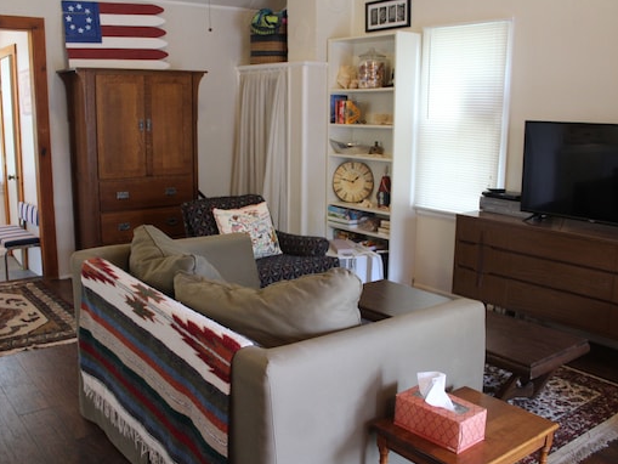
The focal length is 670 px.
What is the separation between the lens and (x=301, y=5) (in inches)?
209

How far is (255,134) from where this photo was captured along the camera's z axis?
5773mm

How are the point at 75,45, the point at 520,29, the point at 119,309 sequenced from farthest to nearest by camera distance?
1. the point at 75,45
2. the point at 520,29
3. the point at 119,309

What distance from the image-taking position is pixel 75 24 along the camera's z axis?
5131 millimetres

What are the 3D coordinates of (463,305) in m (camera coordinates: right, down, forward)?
(0.53, 0.25, 2.32)

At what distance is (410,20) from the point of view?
16.2 ft

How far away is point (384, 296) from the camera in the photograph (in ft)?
12.0

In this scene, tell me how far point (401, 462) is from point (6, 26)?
442cm

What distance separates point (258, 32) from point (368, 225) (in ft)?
6.26

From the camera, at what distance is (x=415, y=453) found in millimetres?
1813

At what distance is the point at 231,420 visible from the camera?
6.13 ft

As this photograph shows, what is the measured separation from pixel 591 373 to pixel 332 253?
1901 mm

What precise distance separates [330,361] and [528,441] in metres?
0.59

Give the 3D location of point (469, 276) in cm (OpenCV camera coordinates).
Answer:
(104, 29, 437)

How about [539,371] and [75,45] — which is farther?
[75,45]

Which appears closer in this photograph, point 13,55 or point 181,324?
point 181,324

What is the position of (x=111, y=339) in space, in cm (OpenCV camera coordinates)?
(-77, 42, 260)

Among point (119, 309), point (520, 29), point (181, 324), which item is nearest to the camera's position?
point (181, 324)

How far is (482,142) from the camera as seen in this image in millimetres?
4605

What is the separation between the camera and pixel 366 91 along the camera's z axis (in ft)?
16.6

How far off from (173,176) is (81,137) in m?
0.74

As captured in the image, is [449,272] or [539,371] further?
[449,272]

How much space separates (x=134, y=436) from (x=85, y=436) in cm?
55
